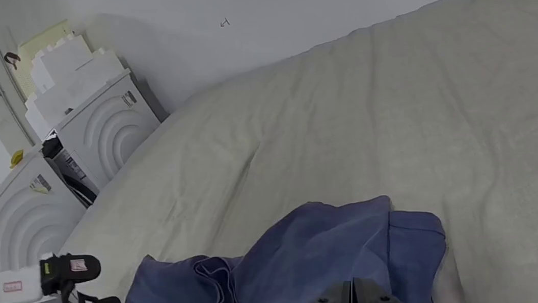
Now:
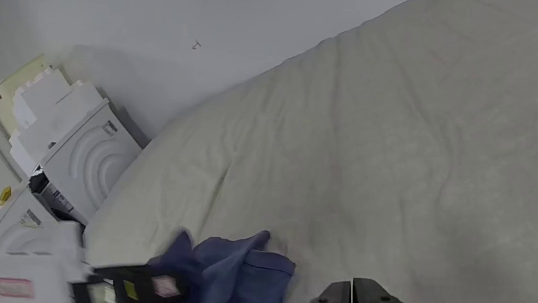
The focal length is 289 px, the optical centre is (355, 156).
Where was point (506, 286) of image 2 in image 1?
out of view
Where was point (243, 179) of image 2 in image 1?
[272, 164]
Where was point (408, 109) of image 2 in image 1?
[451, 110]
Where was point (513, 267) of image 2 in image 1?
out of view
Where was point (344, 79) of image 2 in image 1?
[380, 72]
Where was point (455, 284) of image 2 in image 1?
[498, 294]
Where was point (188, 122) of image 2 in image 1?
[210, 100]
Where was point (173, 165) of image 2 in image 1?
[194, 142]
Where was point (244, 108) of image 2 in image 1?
[272, 91]
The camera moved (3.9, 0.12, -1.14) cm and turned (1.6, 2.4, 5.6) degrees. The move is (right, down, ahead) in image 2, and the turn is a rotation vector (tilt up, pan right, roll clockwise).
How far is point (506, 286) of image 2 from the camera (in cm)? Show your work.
Match in image 1: out of view, so can't triangulate
Depth by eye ≈ 20.2 cm
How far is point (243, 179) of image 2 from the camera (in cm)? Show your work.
Match in image 1: (272, 164)
Lens distortion: too large to triangulate
Depth by eye ≈ 50.1 cm
